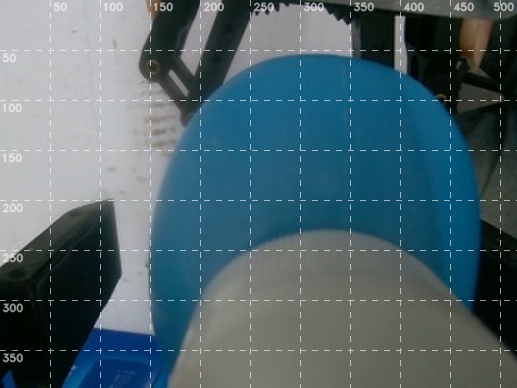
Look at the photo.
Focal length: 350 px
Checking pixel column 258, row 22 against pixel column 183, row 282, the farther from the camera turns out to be pixel column 258, row 22.
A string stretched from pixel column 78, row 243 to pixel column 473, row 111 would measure 53.2 centimetres.
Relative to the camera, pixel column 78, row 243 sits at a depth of 7.5 centimetres.
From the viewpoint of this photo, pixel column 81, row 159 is 32.4 centimetres away.
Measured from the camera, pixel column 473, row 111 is 48.4 centimetres away.
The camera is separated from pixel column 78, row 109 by 31.2 centimetres.
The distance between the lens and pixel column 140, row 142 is 31.6 centimetres.
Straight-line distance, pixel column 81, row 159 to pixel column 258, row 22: 20.4 centimetres.
